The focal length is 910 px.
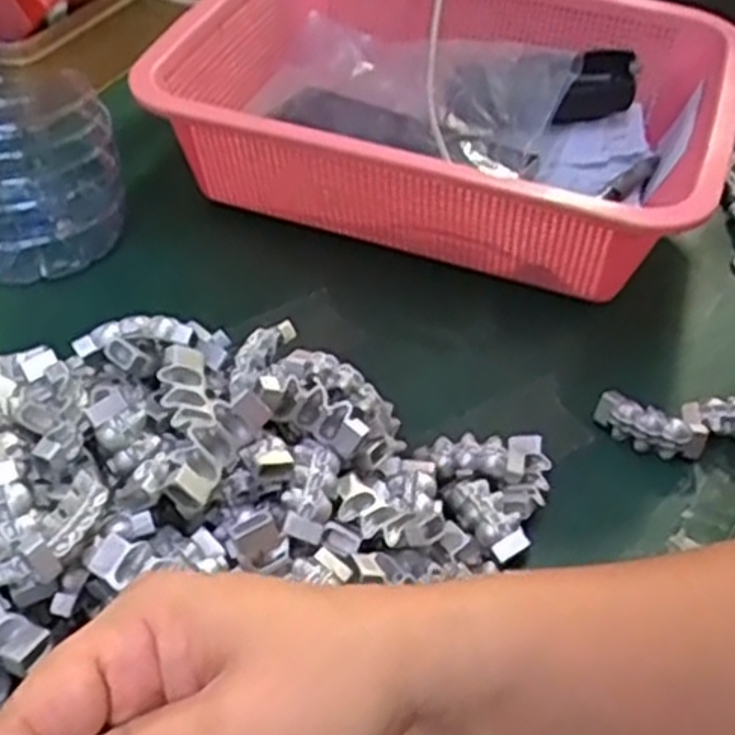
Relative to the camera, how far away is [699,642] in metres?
0.267

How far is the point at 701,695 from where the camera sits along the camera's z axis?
26.1 cm

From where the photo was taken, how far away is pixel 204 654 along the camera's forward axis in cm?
21.7

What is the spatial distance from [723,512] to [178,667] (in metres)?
0.269

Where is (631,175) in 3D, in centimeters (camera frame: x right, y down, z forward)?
(15.1, -11.0, 52.7)

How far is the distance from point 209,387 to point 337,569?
0.313 feet

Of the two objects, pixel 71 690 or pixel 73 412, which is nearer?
pixel 71 690

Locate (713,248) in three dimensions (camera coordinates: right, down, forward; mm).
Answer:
(195, -67, 518)

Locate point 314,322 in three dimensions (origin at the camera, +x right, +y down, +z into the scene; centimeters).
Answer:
(-2.7, -2.3, 47.0)

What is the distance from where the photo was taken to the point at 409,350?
463 mm

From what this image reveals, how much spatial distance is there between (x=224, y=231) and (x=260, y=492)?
22.2 cm

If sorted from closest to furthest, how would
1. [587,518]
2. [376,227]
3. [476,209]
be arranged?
[587,518]
[476,209]
[376,227]

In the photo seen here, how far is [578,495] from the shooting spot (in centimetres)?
39.5

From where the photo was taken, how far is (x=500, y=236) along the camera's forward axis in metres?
0.456

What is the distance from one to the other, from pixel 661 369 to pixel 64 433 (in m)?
0.301

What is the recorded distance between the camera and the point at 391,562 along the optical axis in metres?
0.330

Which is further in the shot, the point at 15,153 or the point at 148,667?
the point at 15,153

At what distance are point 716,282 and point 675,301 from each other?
30 millimetres

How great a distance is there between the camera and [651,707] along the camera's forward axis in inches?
10.03

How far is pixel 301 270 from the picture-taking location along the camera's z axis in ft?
1.631

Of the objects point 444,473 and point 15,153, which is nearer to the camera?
point 444,473

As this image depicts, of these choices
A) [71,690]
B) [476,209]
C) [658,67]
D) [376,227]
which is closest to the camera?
[71,690]

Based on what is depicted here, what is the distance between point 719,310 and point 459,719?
1.071 ft
